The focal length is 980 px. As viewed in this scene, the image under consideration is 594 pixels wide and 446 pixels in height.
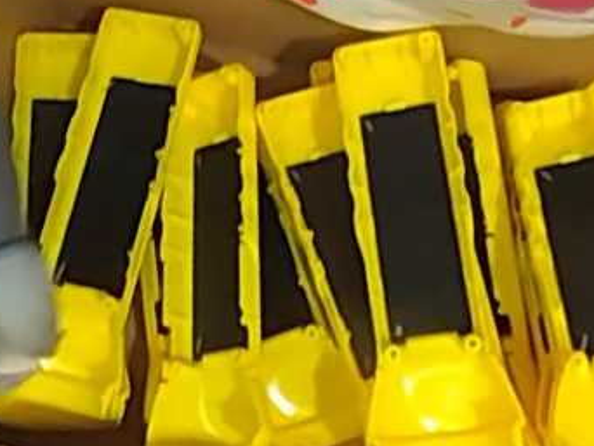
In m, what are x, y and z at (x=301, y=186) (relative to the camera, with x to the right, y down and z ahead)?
(0.002, -0.015, 0.395)

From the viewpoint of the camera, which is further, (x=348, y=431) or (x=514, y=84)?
(x=514, y=84)

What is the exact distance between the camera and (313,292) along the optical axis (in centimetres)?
39.0

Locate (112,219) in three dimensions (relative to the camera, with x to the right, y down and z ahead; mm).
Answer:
(-77, -1, 402)

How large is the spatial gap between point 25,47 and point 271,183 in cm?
12.2

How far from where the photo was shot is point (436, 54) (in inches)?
15.12

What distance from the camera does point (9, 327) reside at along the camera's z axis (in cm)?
28.5

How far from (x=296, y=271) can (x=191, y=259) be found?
0.043 m

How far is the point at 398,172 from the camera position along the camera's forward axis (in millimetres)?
387

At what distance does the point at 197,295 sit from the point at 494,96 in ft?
0.507

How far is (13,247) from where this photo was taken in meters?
0.288

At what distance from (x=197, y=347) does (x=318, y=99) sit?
0.373 feet

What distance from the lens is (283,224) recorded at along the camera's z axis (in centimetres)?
40.3

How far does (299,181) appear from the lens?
0.397m

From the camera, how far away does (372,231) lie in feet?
1.229

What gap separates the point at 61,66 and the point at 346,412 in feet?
0.631

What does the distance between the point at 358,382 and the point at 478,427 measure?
4.7cm

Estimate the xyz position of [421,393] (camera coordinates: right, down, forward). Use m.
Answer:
(0.045, 0.062, 0.362)

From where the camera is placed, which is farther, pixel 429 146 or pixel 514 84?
pixel 514 84

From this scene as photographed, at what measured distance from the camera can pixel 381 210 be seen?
1.259ft
